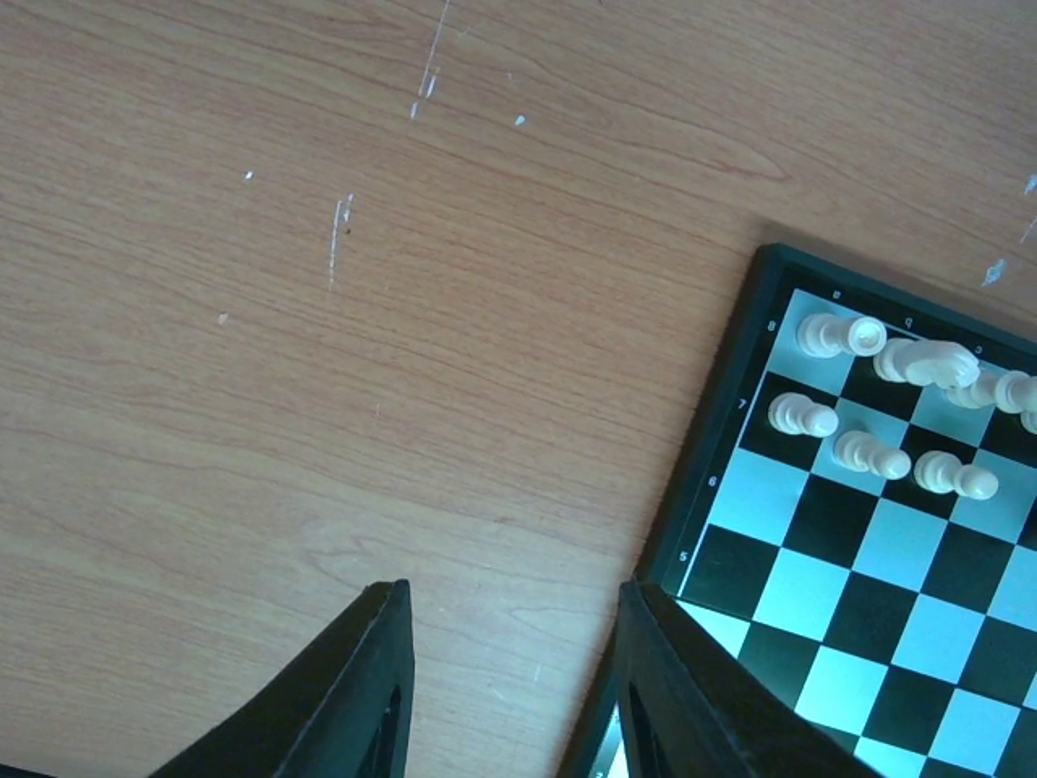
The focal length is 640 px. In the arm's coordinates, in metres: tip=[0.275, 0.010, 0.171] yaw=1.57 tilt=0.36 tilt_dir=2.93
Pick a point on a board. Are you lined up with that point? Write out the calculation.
Board: pixel (877, 600)
Spot straight below the gripper: (485, 446)
Error right in the image ≈ 0.157 m
Error up in the image ≈ -0.063 m
Image right, in the arm's axes = (cos(yaw), sin(yaw)) = (cos(1.57), sin(1.57)) = (0.001, 1.000)
Image up, in the arm's axes = (-sin(yaw), cos(yaw)) = (-1.000, 0.001)
Move = error right × image right + error up × image up = 0.157 × (0.001, 1.000) + (-0.063) × (-1.000, 0.001) = (0.063, 0.157) m
Goal = tip + move = (0.275, 0.010) + (0.063, 0.157) = (0.338, 0.167) m
Length of the move = √(0.063² + 0.157²) = 0.169 m
Lined up (within 0.02 m)? 0.169 ≥ 0.02, so no
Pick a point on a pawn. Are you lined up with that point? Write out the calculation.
Pawn: pixel (794, 414)
Spot straight below the gripper: (485, 446)
Error right in the image ≈ 0.112 m
Error up in the image ≈ 0.015 m
Image right, in the arm's axes = (cos(yaw), sin(yaw)) = (cos(1.57), sin(1.57)) = (0.001, 1.000)
Image up, in the arm's axes = (-sin(yaw), cos(yaw)) = (-1.000, 0.001)
Move = error right × image right + error up × image up = 0.112 × (0.001, 1.000) + 0.015 × (-1.000, 0.001) = (-0.015, 0.112) m
Goal = tip + move = (0.275, 0.010) + (-0.015, 0.112) = (0.260, 0.122) m
Length of the move = √((-0.015)² + 0.112²) = 0.113 m
Lined up (within 0.02 m)? 0.113 ≥ 0.02, so no
